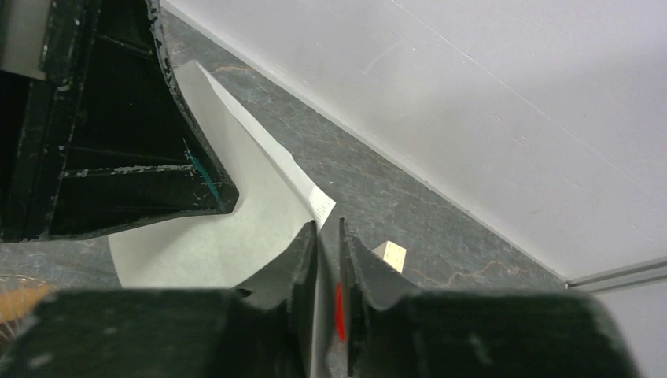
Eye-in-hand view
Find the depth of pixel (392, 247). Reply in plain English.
Its depth is about 48.1 cm.
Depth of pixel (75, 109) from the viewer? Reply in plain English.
The camera is 8.7 cm from pixel (75, 109).
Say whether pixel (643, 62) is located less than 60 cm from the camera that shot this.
Yes.
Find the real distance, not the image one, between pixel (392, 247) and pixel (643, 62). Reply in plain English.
About 39.2 cm, straight-line.
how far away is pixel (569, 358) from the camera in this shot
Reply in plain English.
3.0 cm.
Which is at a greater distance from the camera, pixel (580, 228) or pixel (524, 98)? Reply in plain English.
Probably pixel (580, 228).
